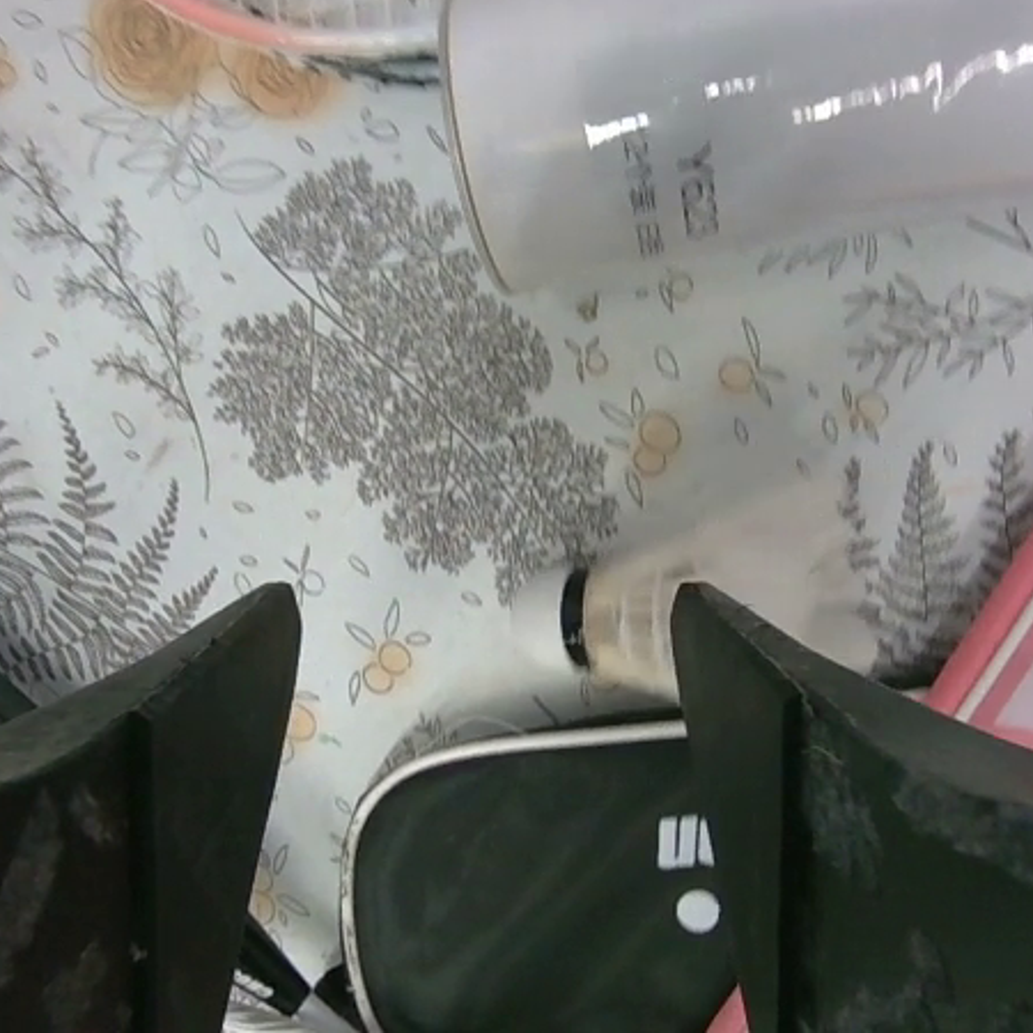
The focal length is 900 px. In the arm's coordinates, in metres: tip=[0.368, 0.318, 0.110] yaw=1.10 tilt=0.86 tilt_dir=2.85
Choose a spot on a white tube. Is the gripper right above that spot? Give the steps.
White tube: at (680, 97)
Spot straight below the gripper: (554, 552)
Offset right in the image ≈ 0.033 m
Offset up in the image ≈ 0.091 m
Image right, in the arm's axes = (cos(yaw), sin(yaw)) = (cos(1.10), sin(1.10)) = (0.454, 0.891)
Image up, in the arm's axes = (-sin(yaw), cos(yaw)) = (-0.891, 0.454)
Move = offset right × image right + offset up × image up = 0.033 × (0.454, 0.891) + 0.091 × (-0.891, 0.454) = (-0.066, 0.071) m
Goal = tip + move = (0.368, 0.318) + (-0.066, 0.071) = (0.302, 0.389) m
Length of the move = √((-0.066)² + 0.071²) = 0.097 m
Lined up (within 0.02 m)? 0.097 ≥ 0.02, so no
